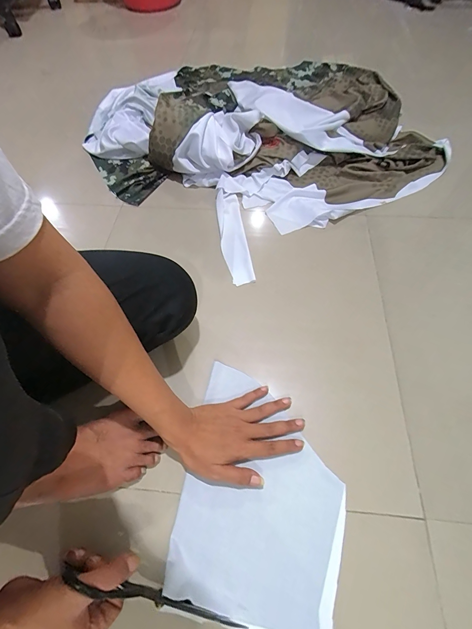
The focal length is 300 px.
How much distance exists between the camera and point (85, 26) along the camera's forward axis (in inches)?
58.83

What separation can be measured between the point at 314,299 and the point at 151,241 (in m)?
0.407

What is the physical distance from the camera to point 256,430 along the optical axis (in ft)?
1.457

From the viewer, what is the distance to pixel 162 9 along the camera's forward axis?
1.424 m

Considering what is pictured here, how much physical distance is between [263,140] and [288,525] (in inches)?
32.65

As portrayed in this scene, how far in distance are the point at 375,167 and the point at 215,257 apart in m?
0.460

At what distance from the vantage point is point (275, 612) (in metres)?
0.355

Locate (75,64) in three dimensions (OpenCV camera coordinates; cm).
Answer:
(-81.9, -127.5, 151.2)

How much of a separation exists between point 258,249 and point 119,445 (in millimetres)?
466

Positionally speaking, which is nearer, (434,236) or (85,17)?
(434,236)

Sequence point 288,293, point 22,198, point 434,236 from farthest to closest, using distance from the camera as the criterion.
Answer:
point 434,236, point 288,293, point 22,198

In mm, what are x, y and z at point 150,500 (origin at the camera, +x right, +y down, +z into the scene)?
(-122, 264, 422)

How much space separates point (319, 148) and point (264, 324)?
1.656 ft

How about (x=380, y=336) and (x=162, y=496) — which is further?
(x=380, y=336)

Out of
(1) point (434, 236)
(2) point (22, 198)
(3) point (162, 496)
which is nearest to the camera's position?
(2) point (22, 198)

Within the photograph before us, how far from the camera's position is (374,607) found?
358mm

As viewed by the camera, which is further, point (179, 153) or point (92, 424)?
point (179, 153)

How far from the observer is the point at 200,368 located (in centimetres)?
52.3

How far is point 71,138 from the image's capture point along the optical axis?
1583 mm

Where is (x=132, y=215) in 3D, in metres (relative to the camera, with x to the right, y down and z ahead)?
(-0.258, -0.246, 0.737)

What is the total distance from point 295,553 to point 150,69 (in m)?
2.043

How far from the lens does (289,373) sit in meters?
0.519

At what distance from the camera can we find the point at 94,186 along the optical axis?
1.698m
